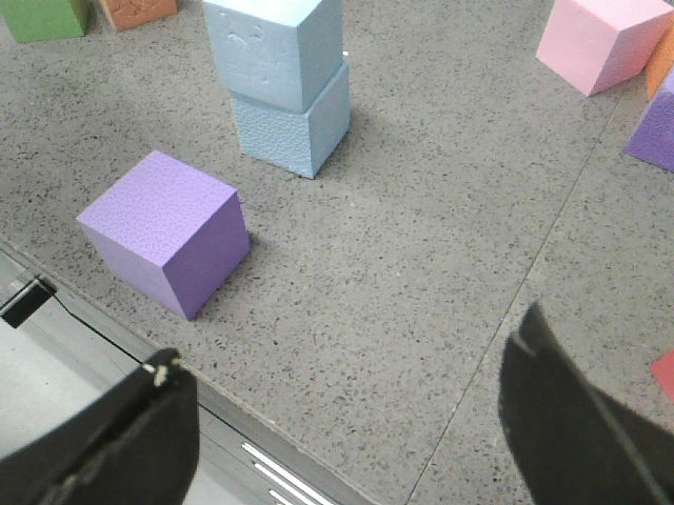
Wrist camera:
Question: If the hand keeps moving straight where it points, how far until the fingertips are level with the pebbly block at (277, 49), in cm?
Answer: About 21 centimetres

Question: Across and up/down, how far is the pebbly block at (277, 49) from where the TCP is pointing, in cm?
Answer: Left: 4 centimetres, then up: 7 centimetres

